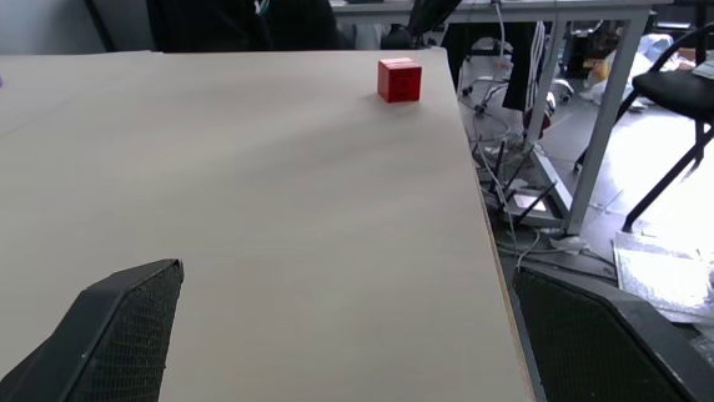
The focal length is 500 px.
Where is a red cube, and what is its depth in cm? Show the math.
Location: (400, 79)
Opposite edges: (377, 80), (421, 80)
Apparent span = 421 - 377 = 44 px
True span ≈ 4.2 cm
Distance from the camera = focal length · true span / apparent span = 500 · 4.2 / 44 = 47.7 cm
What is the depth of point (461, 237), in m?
0.266
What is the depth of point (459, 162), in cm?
34.8
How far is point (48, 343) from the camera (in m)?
0.067
